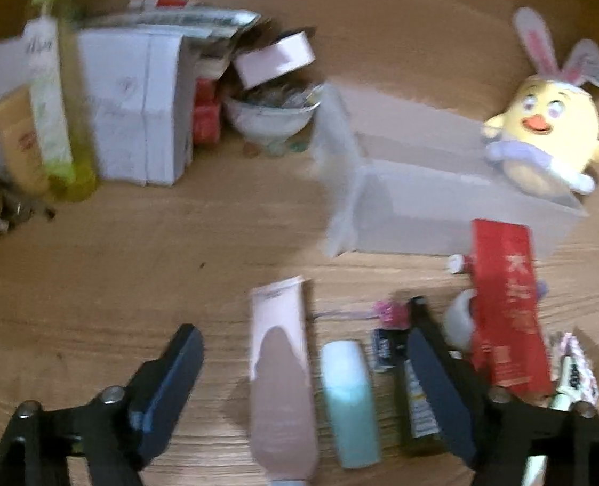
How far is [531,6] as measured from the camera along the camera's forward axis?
0.945ft

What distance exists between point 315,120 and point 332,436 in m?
0.295

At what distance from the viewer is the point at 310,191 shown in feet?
0.979

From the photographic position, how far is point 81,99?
0.206m

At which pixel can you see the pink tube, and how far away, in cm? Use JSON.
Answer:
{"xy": [282, 395], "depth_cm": 15.1}

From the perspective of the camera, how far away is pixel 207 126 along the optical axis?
0.958ft

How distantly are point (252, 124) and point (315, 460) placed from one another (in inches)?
11.38

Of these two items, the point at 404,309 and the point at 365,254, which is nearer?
the point at 404,309

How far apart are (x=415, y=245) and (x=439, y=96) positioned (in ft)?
0.928

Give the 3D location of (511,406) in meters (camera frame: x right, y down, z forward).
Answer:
(0.050, 0.039, 0.059)

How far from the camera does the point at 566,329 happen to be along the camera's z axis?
8.63 inches

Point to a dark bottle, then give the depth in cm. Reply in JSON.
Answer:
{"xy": [417, 411], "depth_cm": 13.1}

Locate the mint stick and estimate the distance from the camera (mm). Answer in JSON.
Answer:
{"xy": [351, 405], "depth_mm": 150}

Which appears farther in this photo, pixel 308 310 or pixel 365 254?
pixel 365 254

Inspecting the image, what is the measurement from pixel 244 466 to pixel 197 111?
28.5 cm

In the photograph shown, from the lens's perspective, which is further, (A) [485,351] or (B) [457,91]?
(B) [457,91]

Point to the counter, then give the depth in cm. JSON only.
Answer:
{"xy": [105, 283], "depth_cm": 19.2}

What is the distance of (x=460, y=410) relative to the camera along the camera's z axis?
2.50 inches

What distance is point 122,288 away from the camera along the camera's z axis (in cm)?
19.2

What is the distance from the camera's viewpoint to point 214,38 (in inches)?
8.29

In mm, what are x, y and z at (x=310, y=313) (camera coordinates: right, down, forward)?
(7, 44, 205)
